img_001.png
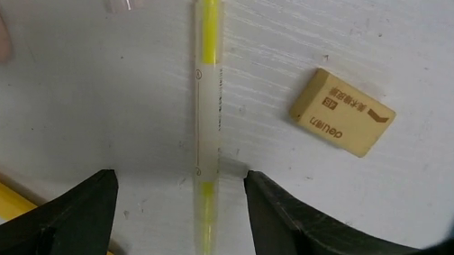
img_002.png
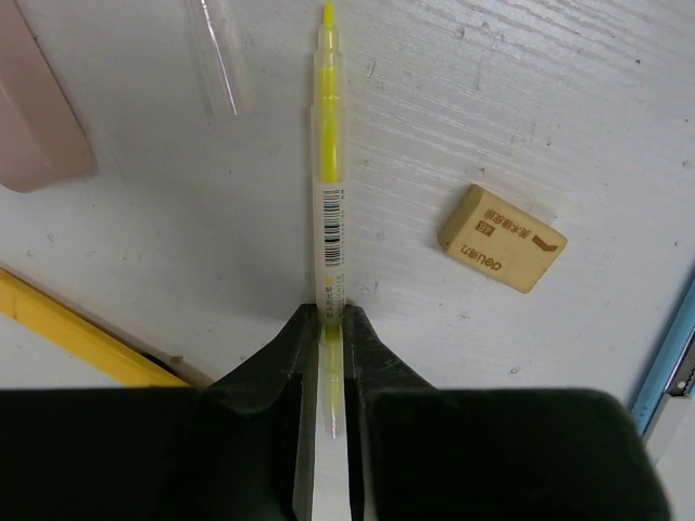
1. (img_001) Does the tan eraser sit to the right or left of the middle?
right
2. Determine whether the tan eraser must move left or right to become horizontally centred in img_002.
left
